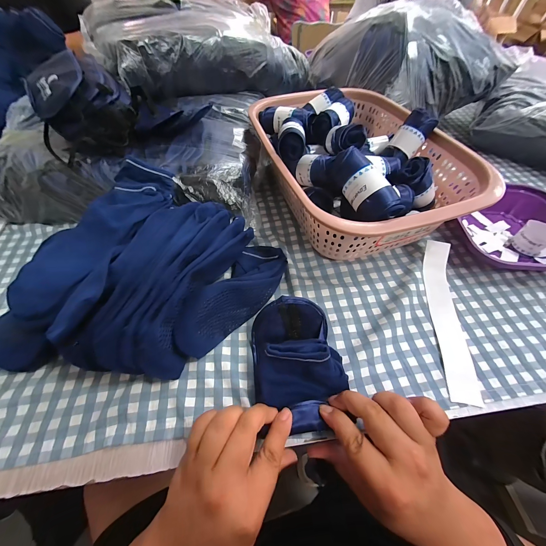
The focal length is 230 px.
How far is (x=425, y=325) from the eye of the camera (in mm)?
297

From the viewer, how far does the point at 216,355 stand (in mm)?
272

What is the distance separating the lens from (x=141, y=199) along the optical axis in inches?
11.60

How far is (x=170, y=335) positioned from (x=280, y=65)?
23.91 inches

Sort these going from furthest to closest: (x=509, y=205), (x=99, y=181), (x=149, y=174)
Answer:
(x=509, y=205) → (x=99, y=181) → (x=149, y=174)

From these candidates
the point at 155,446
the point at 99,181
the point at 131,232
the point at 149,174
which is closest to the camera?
the point at 155,446

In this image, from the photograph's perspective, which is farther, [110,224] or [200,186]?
[200,186]

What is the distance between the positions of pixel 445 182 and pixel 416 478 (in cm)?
38.5

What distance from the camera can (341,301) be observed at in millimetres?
315

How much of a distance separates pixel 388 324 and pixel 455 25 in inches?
24.58

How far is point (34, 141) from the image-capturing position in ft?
1.162

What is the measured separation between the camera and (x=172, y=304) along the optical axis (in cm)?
23.7

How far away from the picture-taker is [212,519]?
0.161 m

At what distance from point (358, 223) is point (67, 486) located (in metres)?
0.376

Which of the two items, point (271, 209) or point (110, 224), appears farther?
point (271, 209)

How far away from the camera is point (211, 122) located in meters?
0.412

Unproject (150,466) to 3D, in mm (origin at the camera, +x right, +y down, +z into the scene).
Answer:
(-116, 183, 218)

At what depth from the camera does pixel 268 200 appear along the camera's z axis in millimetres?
440

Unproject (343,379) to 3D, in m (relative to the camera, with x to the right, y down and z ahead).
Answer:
(0.072, 0.109, 0.236)

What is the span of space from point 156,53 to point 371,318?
539 millimetres

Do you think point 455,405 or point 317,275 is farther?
point 317,275

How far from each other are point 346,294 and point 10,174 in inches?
20.35

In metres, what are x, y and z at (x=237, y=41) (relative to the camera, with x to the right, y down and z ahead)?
(-0.068, -0.443, 0.441)
